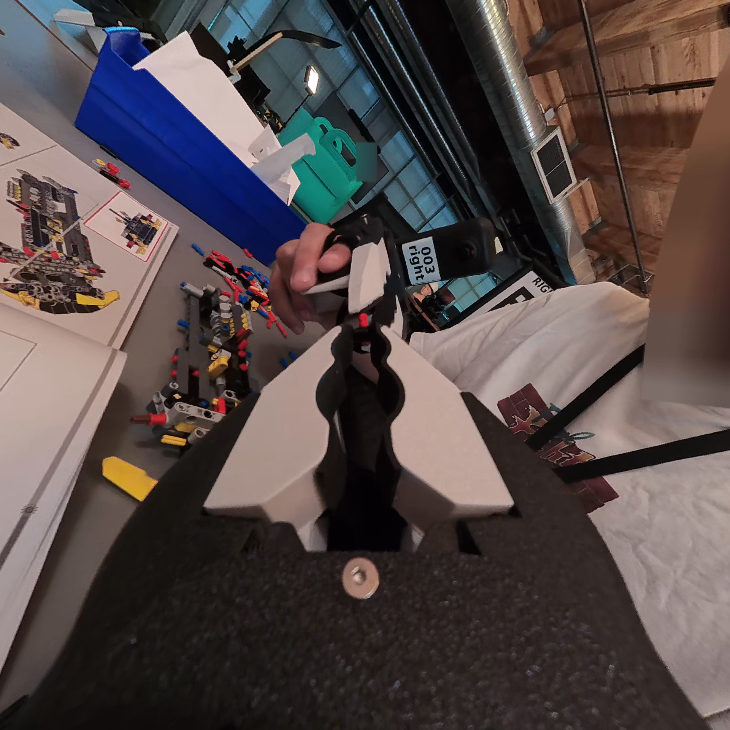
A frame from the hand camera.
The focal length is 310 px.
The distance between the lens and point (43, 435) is 12 cm.
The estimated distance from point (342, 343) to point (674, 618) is 30 cm.
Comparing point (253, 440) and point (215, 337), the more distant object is point (215, 337).
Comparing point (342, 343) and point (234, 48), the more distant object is point (234, 48).
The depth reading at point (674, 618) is 21 cm.
